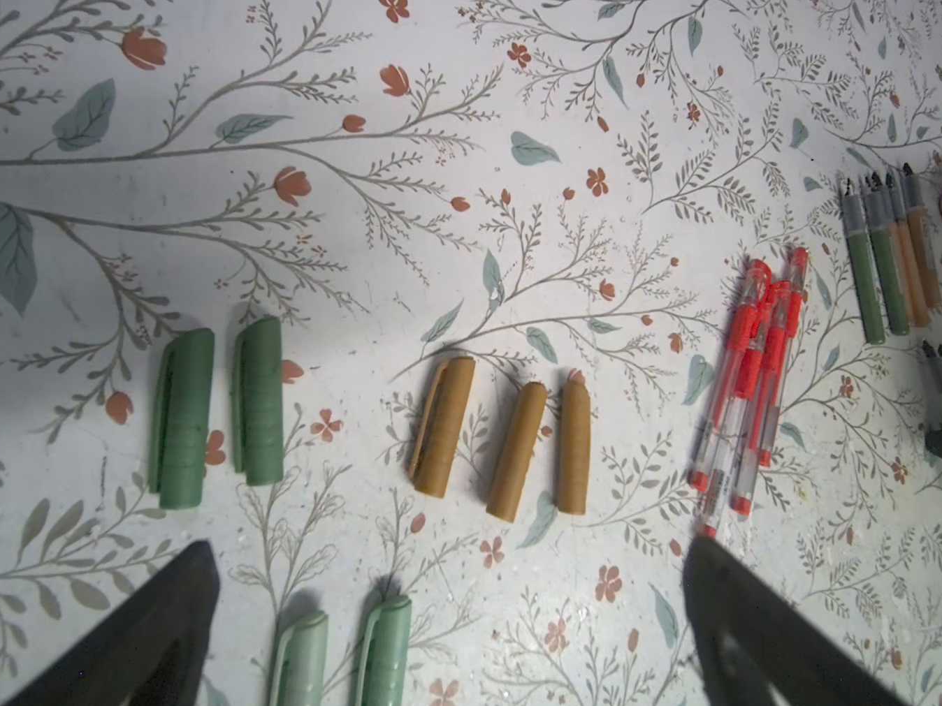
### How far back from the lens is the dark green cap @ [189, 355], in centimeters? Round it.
17cm

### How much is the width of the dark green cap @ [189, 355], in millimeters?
19mm

